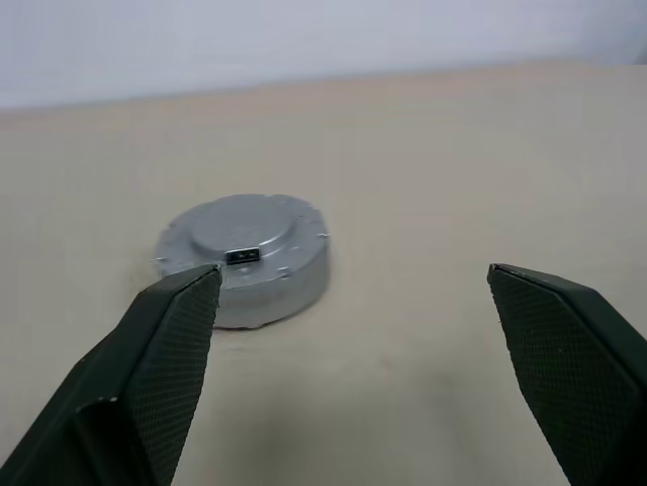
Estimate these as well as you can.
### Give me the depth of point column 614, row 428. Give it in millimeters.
59 millimeters

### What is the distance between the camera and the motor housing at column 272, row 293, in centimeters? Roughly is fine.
18 centimeters

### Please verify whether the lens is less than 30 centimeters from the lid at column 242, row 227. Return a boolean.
true

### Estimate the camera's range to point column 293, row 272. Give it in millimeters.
181 millimeters

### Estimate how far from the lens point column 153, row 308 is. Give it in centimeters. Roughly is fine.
7 centimeters

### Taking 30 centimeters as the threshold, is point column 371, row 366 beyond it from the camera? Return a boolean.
false

